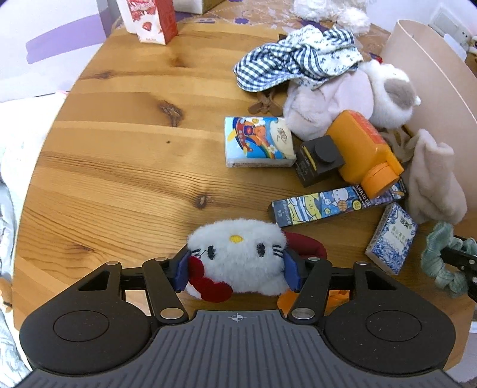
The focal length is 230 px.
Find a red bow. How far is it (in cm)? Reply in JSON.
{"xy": [213, 289], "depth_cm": 12.2}
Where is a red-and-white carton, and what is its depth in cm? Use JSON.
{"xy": [148, 18], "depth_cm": 23.3}
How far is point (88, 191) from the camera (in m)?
0.208
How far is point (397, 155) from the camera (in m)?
0.207
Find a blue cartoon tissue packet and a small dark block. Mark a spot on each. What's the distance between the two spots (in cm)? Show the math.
Blue cartoon tissue packet: pixel (257, 141), depth ≈ 20.8 cm
Small dark block: pixel (320, 159), depth ≈ 18.4 cm
Difference across the image ≈ 5.7 cm
Depth difference = 20.8 - 18.4 = 2.4 cm
Distance = √(difference across the image² + depth difference²) = √(5.7² + 2.4²) = 6.2 cm
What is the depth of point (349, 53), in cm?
16.8
